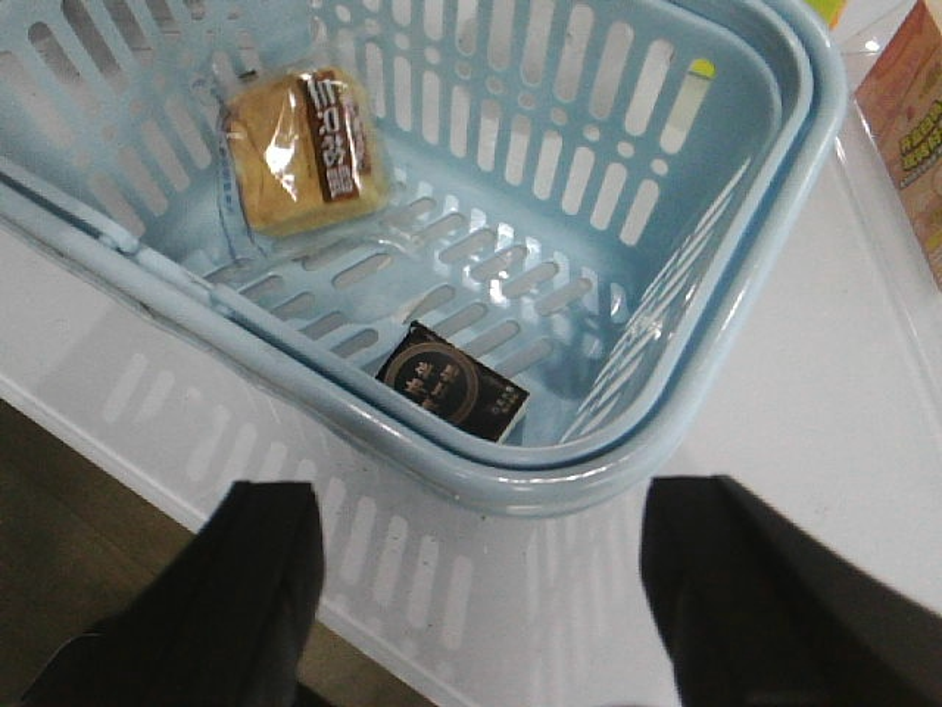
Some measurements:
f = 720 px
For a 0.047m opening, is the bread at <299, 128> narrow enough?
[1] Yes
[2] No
2
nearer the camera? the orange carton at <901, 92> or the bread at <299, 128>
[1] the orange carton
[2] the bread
2
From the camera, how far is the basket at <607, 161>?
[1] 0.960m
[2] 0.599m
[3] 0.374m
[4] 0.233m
3
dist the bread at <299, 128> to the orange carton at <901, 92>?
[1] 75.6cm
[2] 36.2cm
2
